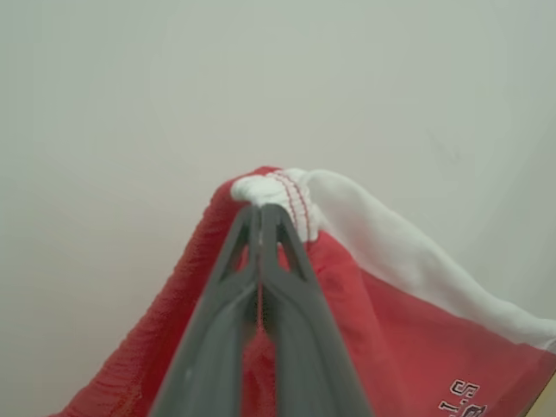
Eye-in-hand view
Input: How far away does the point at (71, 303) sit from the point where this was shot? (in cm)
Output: 27.8 centimeters
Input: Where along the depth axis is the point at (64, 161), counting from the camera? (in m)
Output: 0.243 meters
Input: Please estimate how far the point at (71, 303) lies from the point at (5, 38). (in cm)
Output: 17.1 centimeters
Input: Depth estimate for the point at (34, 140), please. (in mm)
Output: 229 millimeters
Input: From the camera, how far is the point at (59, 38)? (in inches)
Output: 8.6 inches
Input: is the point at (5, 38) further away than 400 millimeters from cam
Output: No
